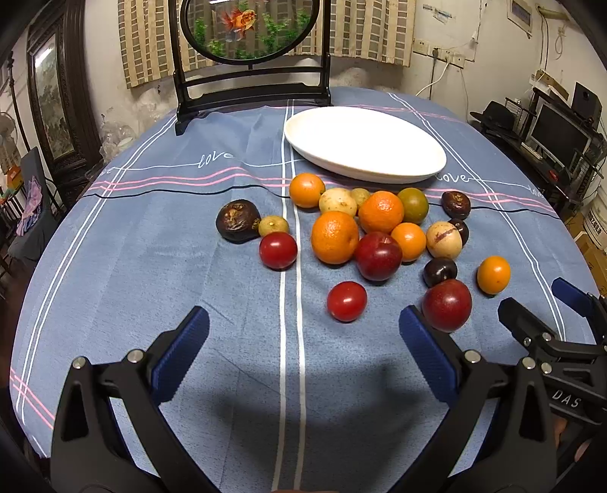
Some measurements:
Sliding the camera sideways to get the blue cloth at (123, 269) out of the shot quickest, which way should it move, left or right?
Answer:
right
If the blue cloth at (123, 269) were slid sideways to the nearer side edge of the photo, which edge would it reach, right or left?
Answer:
left
